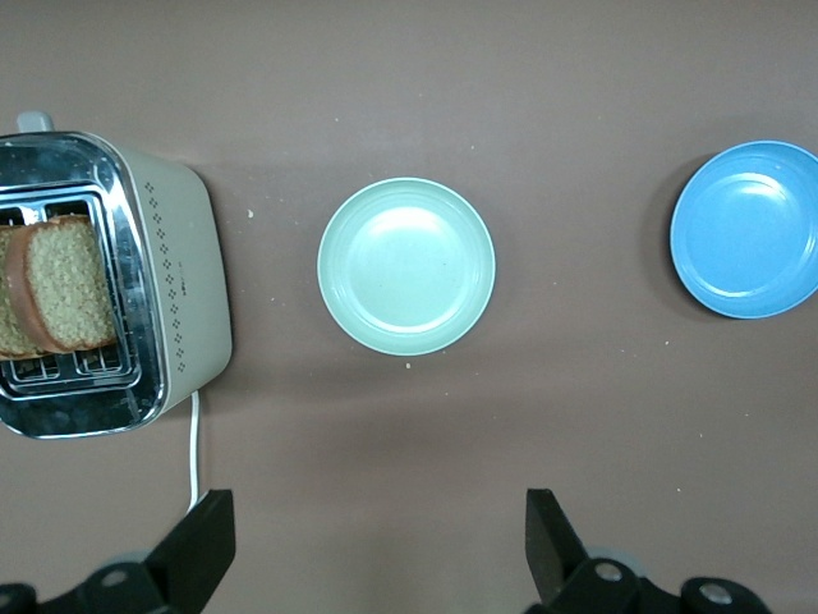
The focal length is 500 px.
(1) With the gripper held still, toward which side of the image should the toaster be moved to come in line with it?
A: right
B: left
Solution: A
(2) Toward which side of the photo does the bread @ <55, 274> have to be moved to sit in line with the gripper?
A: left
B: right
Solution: B
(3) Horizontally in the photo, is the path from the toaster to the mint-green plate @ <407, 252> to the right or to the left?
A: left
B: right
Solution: B
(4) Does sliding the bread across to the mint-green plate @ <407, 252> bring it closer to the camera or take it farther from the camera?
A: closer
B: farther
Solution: B
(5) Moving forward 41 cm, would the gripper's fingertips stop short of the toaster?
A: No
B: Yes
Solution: A
